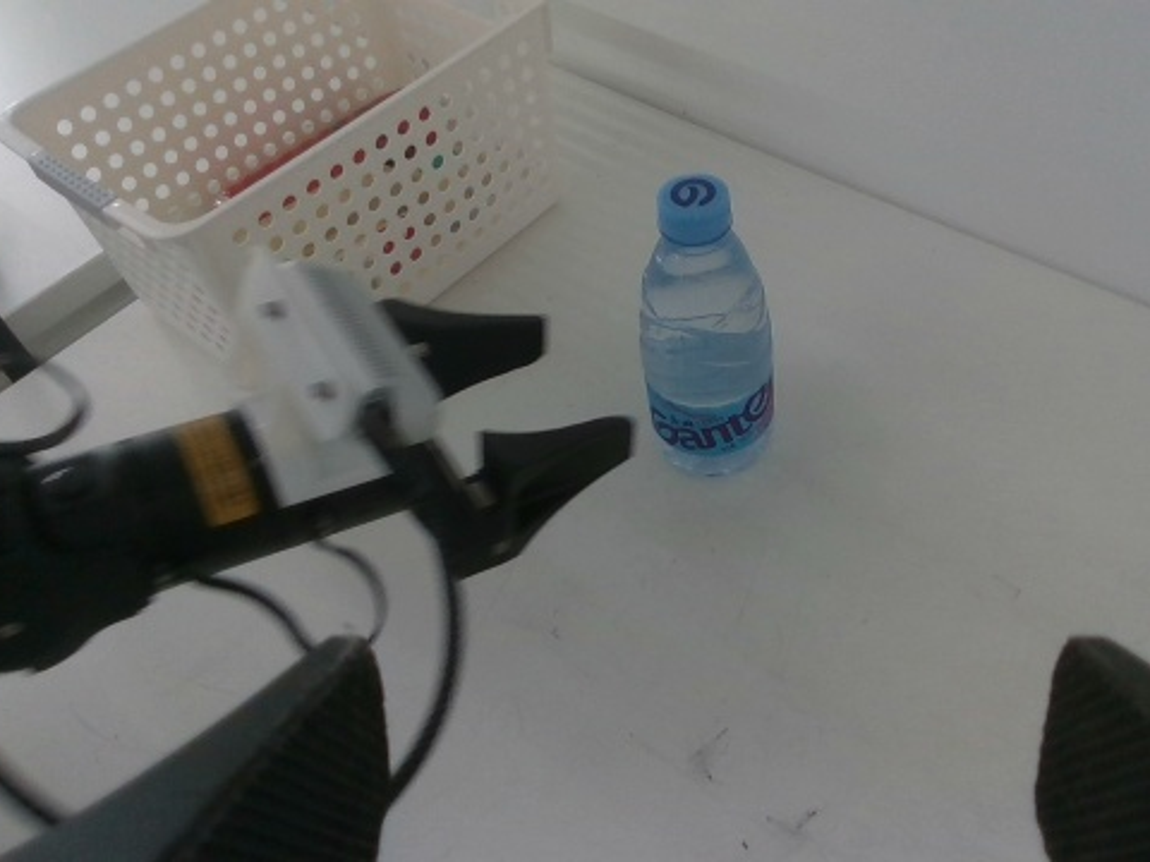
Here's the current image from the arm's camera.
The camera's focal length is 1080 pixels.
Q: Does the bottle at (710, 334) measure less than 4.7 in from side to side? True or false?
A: true
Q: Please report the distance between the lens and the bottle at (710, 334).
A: 19.4 in
